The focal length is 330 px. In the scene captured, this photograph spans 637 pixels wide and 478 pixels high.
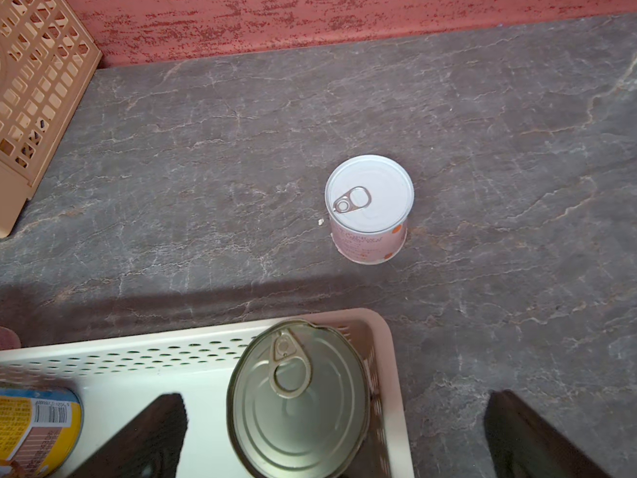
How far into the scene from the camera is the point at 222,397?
278 mm

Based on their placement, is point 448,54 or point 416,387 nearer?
point 416,387

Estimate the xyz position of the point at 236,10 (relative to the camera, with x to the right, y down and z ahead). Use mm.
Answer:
(-118, -311, 469)

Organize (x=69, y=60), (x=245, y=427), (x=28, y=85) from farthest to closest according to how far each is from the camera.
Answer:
(x=69, y=60) > (x=28, y=85) > (x=245, y=427)

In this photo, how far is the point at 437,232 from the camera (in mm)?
317

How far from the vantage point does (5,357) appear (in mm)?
231

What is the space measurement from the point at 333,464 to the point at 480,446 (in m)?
0.146

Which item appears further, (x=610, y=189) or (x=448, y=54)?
(x=448, y=54)

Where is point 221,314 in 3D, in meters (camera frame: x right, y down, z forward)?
(-0.090, 0.066, 0.312)

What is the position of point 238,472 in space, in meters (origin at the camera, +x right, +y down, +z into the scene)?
(-0.059, 0.163, 0.253)

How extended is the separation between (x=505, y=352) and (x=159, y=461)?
0.264 meters

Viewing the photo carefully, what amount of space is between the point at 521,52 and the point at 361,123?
0.234m

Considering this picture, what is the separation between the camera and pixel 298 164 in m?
0.379

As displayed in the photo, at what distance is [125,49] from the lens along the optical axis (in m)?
0.527

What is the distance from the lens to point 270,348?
0.182 meters

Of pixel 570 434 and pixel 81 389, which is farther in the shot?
pixel 81 389

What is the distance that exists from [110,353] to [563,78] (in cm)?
53.3

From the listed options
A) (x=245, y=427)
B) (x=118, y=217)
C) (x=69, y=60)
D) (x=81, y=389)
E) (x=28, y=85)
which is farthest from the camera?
(x=69, y=60)

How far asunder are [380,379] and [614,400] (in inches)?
7.65

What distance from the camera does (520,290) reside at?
28.3 cm

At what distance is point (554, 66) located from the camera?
1.283ft

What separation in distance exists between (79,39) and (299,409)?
0.592 metres

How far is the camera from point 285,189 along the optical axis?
36.6cm
